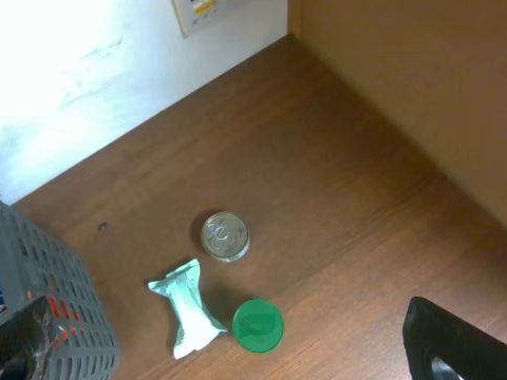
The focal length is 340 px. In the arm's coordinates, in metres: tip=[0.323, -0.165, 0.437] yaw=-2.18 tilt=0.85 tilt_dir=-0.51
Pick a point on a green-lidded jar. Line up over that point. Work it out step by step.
Green-lidded jar: at (259, 320)
Spot straight below the gripper: (264, 333)
Gap right in the picture ~ -0.006 m
Gap up in the picture ~ 0.015 m
Picture right, in the arm's axes = (cos(yaw), sin(yaw)) = (cos(-2.18), sin(-2.18)) = (-0.572, -0.820)
Picture up, in the arm's axes = (-sin(yaw), cos(yaw)) = (0.820, -0.572)
Move = gap right * picture right + gap up * picture up = -0.006 * (-0.572, -0.820) + 0.015 * (0.820, -0.572) = (0.016, -0.004) m
Goal = tip + move = (0.323, -0.165) + (0.016, -0.004) = (0.339, -0.169) m
Distance to move = sqrt(0.016**2 + (-0.004)**2) = 0.016 m
Lined up already (within 0.02 m)? 0.016 < 0.02, so yes
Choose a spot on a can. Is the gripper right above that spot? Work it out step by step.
Can: at (226, 233)
Spot straight below the gripper: (264, 333)
Gap right in the picture ~ -0.057 m
Gap up in the picture ~ 0.146 m
Picture right, in the arm's axes = (cos(yaw), sin(yaw)) = (cos(-2.18), sin(-2.18)) = (-0.572, -0.820)
Picture up, in the arm's axes = (-sin(yaw), cos(yaw)) = (0.820, -0.572)
Move = gap right * picture right + gap up * picture up = -0.057 * (-0.572, -0.820) + 0.146 * (0.820, -0.572) = (0.152, -0.037) m
Goal = tip + move = (0.323, -0.165) + (0.152, -0.037) = (0.475, -0.202) m
Distance to move = sqrt(0.152**2 + (-0.037)**2) = 0.156 m
Lined up (within 0.02 m)? 0.156 >= 0.02, so no
